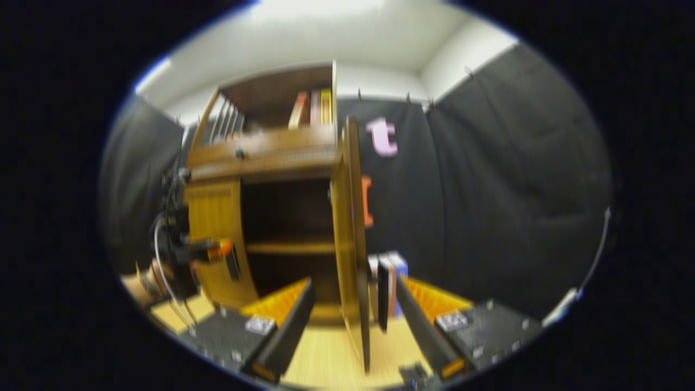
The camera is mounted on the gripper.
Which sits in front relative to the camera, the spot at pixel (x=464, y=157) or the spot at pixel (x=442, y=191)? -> the spot at pixel (x=464, y=157)
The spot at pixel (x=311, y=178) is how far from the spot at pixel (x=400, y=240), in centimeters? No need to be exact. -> 76 cm
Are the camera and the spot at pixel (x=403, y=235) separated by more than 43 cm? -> yes
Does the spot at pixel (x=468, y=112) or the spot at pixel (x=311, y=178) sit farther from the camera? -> the spot at pixel (x=468, y=112)
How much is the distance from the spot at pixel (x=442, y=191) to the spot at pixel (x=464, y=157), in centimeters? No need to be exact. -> 31 cm
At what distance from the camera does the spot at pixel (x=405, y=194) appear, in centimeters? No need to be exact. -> 105 cm
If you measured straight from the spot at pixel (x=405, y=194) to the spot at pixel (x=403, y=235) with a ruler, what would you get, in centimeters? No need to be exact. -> 29 cm
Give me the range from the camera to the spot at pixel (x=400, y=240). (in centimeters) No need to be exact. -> 102 cm
